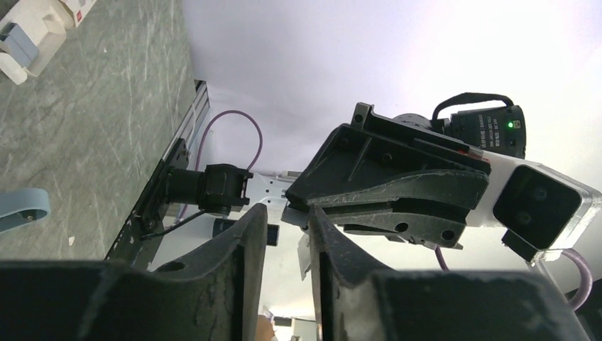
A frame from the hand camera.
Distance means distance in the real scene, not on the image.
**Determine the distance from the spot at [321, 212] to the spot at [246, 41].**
It comes to 62 cm.

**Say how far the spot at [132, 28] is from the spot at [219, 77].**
roughly 32 cm

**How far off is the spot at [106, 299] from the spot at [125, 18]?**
I'd say 46 cm.

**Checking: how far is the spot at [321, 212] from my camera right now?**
It's about 13 cm away.

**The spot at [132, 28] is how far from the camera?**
Approximately 40 cm.

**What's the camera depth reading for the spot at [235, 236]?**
It's about 10 cm away.

